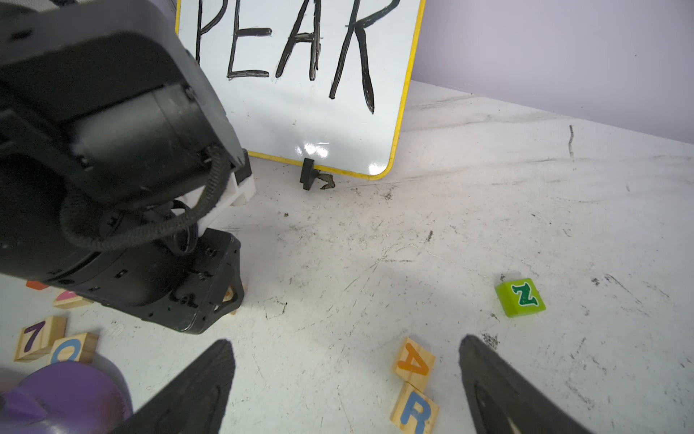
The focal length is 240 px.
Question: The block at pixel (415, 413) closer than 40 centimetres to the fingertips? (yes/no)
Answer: Yes

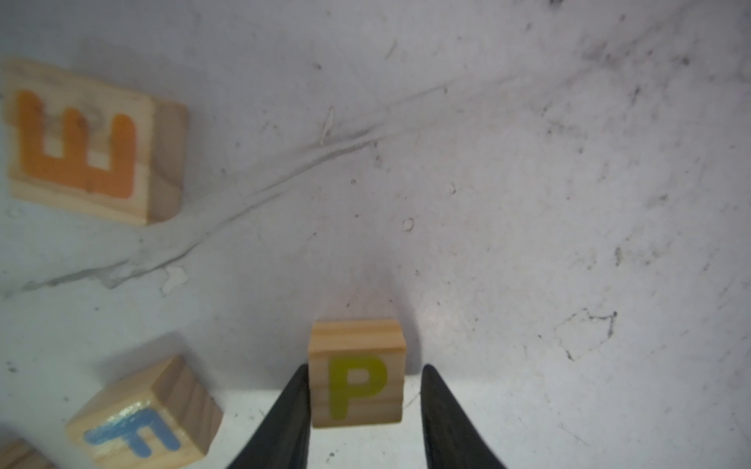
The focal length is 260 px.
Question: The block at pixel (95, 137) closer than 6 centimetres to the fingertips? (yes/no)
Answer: No

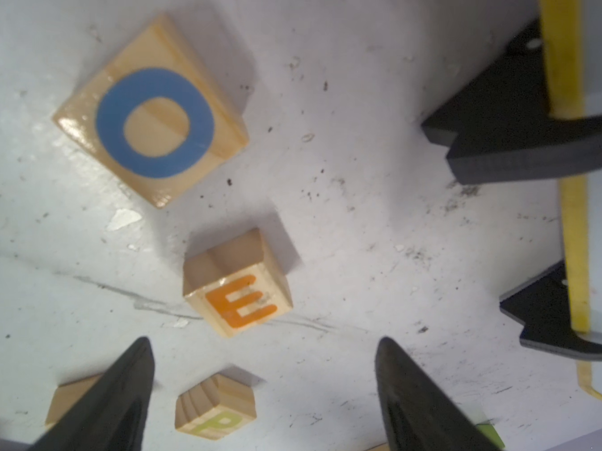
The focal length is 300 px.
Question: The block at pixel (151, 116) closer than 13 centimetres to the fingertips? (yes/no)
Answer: Yes

